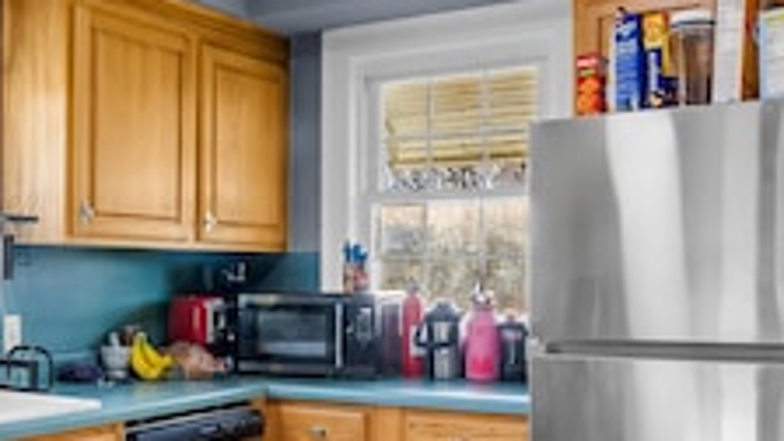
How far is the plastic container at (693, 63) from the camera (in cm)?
289.8
